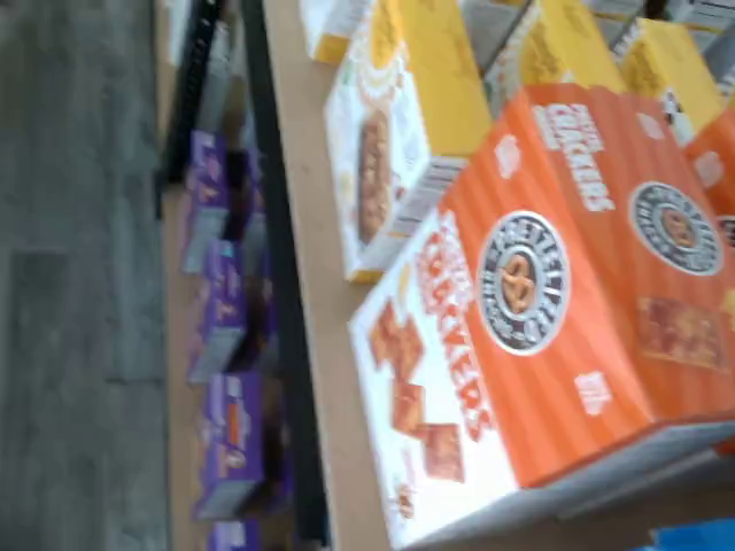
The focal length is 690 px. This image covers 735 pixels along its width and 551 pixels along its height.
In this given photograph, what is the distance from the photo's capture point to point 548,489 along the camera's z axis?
0.287m

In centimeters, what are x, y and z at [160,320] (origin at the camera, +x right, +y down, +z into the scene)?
(-36.9, 5.6, 117.9)

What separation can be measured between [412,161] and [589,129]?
0.396 feet

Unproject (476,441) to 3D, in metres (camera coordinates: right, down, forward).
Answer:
(0.043, 0.067, 0.302)

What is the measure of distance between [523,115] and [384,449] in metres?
0.202

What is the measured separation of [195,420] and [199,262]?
0.251 m

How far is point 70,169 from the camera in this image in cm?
127.4

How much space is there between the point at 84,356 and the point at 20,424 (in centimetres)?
13.7

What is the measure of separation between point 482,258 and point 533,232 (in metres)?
0.035

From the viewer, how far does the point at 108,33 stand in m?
1.476

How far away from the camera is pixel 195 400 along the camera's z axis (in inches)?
41.77

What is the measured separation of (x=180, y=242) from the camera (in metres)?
1.165

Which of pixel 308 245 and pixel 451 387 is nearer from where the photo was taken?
pixel 451 387

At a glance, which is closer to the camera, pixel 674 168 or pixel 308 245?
pixel 674 168

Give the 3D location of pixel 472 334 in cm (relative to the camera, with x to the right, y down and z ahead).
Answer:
(4.2, 2.0, 30.2)

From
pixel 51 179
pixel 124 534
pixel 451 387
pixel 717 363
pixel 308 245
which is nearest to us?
pixel 717 363

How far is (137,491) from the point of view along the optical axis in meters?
1.028

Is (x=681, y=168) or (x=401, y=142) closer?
(x=681, y=168)

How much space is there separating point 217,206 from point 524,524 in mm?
736

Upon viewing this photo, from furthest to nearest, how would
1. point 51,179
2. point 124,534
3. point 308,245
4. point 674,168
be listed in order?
point 51,179 > point 124,534 > point 308,245 > point 674,168

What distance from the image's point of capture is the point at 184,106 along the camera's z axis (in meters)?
1.067

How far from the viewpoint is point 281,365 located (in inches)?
18.82

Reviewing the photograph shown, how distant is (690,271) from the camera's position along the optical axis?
0.249 m
